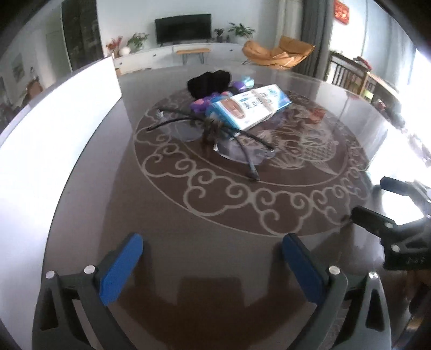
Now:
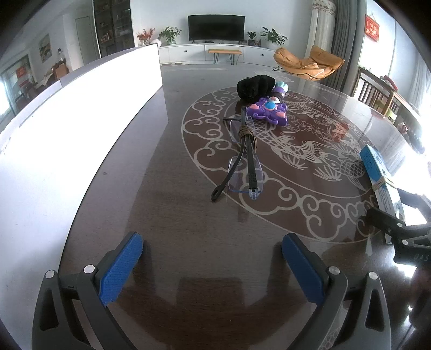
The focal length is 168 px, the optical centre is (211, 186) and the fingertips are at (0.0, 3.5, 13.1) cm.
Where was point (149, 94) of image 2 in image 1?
[109, 107]
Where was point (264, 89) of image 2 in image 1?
[216, 85]
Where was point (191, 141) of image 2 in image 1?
[141, 150]
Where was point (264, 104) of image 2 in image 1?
[209, 100]
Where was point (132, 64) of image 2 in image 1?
[90, 79]
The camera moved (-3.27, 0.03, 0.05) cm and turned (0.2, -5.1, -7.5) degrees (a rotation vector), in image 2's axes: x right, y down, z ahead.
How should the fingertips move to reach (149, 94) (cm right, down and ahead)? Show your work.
Match in image 1: (109, 107)
Lens distortion: too large to triangulate
Depth: about 24.9 cm
Right of the camera: about -10.9 cm
Down from the camera: about -16.4 cm
From the fingertips = (right, down, depth) - fingertips = (-10.9, -16.4, 24.9) - (0.0, 3.5, 13.1) = (-10.9, -19.9, 11.8) cm
Between the fingers? no
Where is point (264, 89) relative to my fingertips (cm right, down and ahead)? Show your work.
Match in image 1: (216, 85)
Lens distortion: too large to triangulate
Depth: about 21.1 cm
Right of the camera: about 8.0 cm
Down from the camera: about -14.6 cm
From the fingertips = (right, down, depth) - fingertips = (8.0, -14.6, 21.1) - (0.0, 3.5, 13.1) = (8.0, -18.1, 8.0) cm
Between the fingers? no
